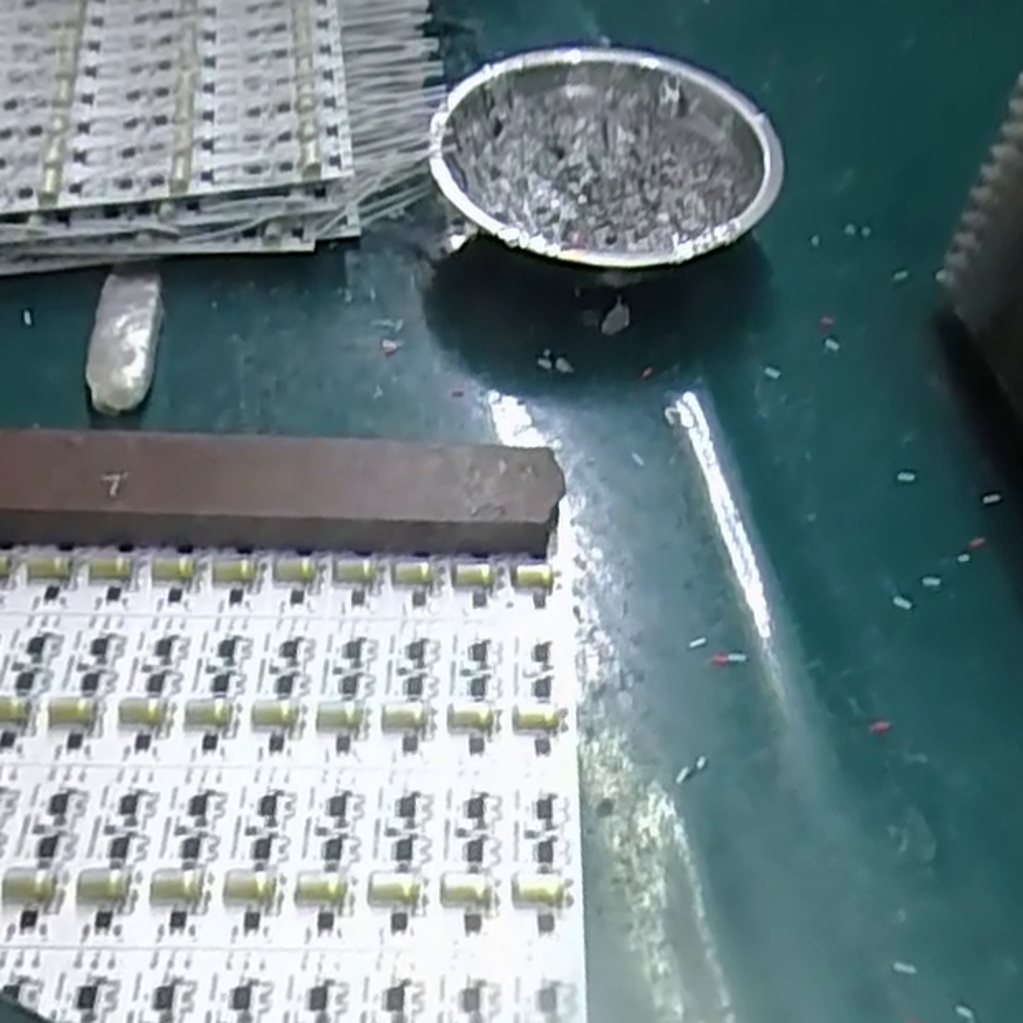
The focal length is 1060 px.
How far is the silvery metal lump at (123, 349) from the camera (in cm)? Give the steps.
Edges: (135, 265), (112, 415)
True size ≈ 5.3 cm
Apparent size = sqrt((135 - 112)^2 + (415 - 265)^2) = 152 px
Distance from the camera = focal length * true size / apparent size = 1060 * 5.3 / 152 = 37.0 cm
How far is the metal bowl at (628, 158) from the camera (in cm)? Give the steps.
Edges: (430, 147), (784, 168)
True size ≈ 13.6 cm
Apparent size = sqrt((784 - 430)^2 + (168 - 147)^2) = 355 px
Distance from the camera = focal length * true size / apparent size = 1060 * 13.6 / 355 = 40.6 cm
